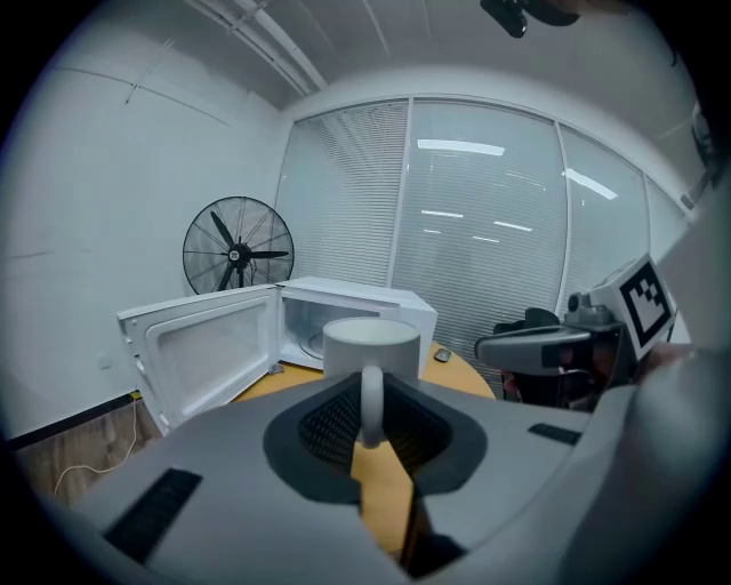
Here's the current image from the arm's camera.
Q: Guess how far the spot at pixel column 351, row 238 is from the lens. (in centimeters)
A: It's roughly 112.0 cm from the lens.
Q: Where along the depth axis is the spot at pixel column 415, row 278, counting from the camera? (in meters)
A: That's 1.013 m.
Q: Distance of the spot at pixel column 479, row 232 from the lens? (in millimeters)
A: The camera is 863 mm from the spot at pixel column 479, row 232.
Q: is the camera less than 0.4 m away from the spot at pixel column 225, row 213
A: no
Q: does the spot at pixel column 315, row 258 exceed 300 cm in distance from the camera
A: no
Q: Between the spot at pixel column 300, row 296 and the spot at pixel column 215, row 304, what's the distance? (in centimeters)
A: I get 21.6 cm.
